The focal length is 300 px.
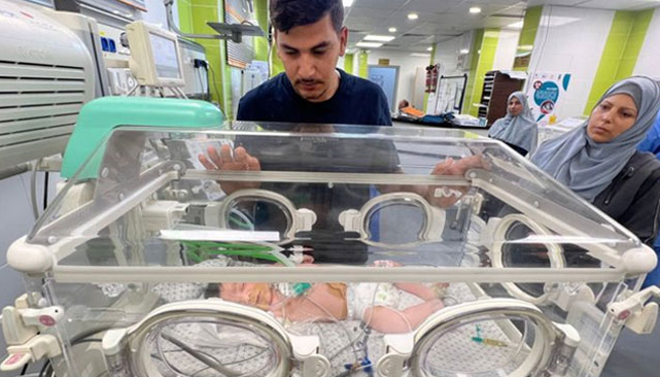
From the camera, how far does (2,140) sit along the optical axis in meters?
0.53

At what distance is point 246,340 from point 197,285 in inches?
6.8

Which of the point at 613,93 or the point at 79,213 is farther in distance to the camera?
the point at 613,93

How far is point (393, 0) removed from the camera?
4467mm

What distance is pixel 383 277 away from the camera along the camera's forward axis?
46cm

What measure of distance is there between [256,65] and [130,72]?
3.12 m

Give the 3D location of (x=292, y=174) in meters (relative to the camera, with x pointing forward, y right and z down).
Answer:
(0.95, -0.12, -0.04)

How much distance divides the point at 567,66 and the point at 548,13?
874 millimetres

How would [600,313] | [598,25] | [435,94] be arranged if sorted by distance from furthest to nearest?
[435,94], [598,25], [600,313]

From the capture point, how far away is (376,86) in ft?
3.97

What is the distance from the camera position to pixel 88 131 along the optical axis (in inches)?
24.4

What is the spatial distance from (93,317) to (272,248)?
0.31 meters

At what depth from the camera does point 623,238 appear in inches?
21.1

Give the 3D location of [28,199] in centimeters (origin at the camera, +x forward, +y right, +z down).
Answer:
(86, -89, 3)

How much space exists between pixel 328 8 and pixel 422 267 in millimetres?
736

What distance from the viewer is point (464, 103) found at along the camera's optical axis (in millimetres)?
7148

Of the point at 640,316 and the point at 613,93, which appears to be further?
the point at 613,93

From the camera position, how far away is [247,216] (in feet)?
2.79

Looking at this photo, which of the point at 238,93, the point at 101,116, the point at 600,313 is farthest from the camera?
the point at 238,93

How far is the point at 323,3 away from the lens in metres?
0.82

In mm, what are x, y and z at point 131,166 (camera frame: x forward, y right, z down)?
(763, -514, -57)

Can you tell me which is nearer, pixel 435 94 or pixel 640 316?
pixel 640 316

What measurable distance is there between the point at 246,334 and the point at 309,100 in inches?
33.0
